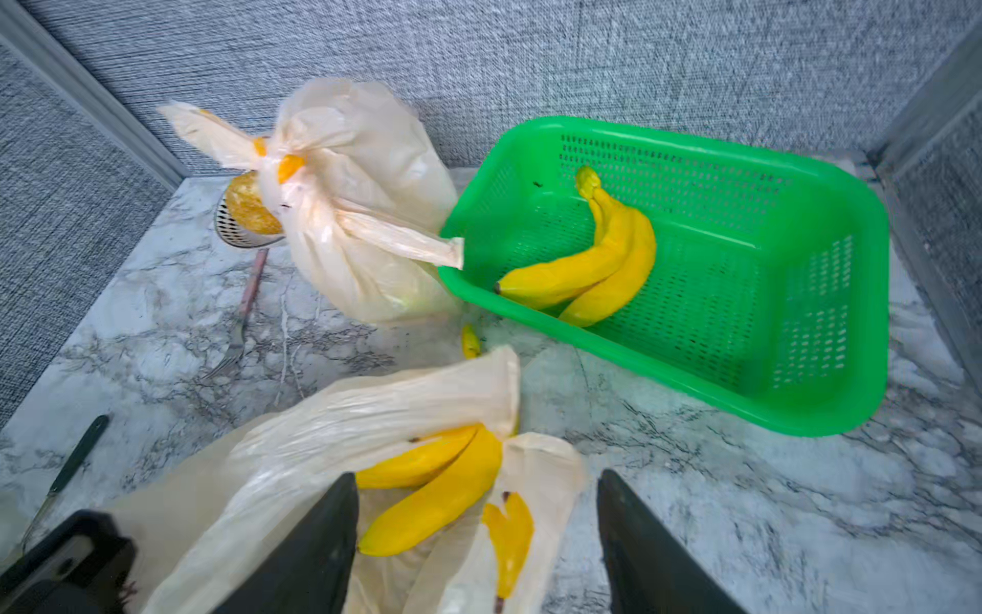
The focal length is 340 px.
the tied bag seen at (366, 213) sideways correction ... Left 4 inches
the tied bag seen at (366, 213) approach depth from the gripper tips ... 9 inches
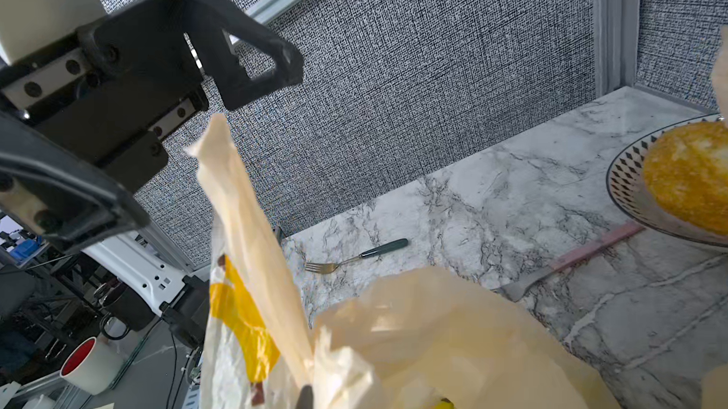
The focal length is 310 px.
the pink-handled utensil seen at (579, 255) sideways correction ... Right 12 inches
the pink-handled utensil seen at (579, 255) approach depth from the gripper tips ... 10 inches
